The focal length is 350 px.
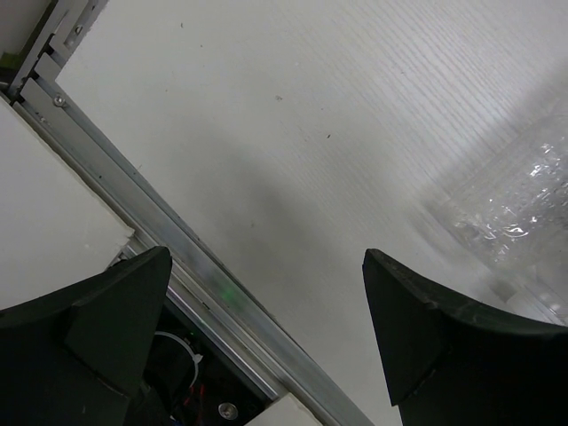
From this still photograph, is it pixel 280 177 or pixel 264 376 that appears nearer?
pixel 280 177

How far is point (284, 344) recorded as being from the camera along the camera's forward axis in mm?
323

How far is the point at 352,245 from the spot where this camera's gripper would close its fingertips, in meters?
0.149

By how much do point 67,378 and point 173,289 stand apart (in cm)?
26.6

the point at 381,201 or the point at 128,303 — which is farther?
the point at 381,201

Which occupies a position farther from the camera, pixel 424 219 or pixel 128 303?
pixel 424 219

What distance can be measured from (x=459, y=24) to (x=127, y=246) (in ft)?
1.053

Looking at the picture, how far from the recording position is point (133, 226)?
333 mm

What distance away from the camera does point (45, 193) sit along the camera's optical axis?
32.6 centimetres

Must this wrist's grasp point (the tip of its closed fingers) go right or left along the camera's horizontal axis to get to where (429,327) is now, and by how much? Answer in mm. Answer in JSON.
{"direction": "right", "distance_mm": 43}

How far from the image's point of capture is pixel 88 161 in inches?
13.05

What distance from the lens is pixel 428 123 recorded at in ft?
0.818

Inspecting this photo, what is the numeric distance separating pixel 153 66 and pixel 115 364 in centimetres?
25.1

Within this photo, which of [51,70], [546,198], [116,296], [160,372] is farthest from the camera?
[51,70]

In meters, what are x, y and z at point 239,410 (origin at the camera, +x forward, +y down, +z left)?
(0.338, 0.190, 0.037)

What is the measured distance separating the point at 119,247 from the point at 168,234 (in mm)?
45

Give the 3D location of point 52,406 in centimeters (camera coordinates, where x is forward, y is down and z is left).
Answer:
(7.5, 4.2, 4.9)

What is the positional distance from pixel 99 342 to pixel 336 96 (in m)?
0.226

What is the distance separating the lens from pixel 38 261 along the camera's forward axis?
0.347 metres

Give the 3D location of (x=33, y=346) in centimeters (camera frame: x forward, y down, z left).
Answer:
(6.8, 2.6, 4.8)

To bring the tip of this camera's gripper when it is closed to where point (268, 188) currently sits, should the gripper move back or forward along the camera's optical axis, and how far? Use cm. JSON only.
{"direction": "forward", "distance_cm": 13.7}

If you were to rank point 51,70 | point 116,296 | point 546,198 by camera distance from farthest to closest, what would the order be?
point 51,70
point 546,198
point 116,296

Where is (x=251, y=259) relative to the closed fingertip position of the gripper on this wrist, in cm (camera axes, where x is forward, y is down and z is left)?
(15.5, 2.1, 1.7)

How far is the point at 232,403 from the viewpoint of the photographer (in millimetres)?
338

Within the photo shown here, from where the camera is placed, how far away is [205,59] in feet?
0.892

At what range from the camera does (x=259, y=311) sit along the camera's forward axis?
1.057 ft

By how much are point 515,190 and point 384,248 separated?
100mm
